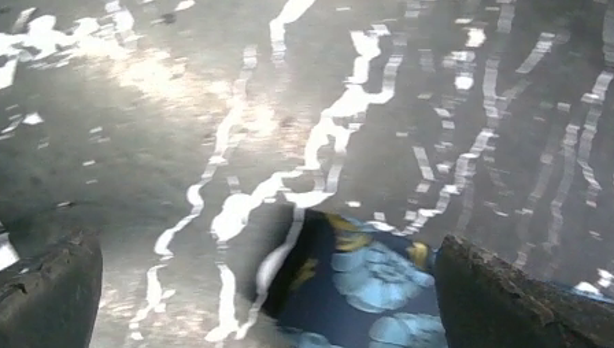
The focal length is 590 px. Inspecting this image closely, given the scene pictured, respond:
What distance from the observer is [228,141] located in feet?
0.781

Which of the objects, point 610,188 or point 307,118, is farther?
point 610,188

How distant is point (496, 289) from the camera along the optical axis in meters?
0.110

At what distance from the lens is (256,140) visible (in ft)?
0.800

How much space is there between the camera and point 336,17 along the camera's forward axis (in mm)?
255

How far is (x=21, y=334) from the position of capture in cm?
10.0

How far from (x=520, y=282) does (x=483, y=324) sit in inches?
0.52

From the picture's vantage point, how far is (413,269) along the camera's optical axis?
223 mm

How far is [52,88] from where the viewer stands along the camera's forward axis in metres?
0.207

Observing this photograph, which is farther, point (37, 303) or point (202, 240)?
point (202, 240)

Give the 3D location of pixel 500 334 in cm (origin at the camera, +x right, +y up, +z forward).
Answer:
(3.5, -2.9, 10.8)

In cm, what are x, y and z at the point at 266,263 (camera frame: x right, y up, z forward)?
(-1.7, -3.8, 25.1)

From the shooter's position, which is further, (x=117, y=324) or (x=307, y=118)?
(x=307, y=118)

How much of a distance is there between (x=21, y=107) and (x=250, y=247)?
0.104 m

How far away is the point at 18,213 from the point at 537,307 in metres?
0.177

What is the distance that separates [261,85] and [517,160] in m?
0.146

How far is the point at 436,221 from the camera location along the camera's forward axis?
0.950 feet

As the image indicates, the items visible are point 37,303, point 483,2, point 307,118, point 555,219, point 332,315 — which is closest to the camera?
point 37,303

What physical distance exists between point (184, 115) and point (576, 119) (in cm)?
21.5

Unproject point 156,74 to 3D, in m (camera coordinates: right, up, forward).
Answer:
(-0.057, 0.038, 0.223)

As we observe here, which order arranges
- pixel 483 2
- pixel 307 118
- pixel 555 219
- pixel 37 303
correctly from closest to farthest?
pixel 37 303 < pixel 307 118 < pixel 483 2 < pixel 555 219

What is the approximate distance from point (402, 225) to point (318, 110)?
0.070 metres

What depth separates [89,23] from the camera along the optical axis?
0.210 m
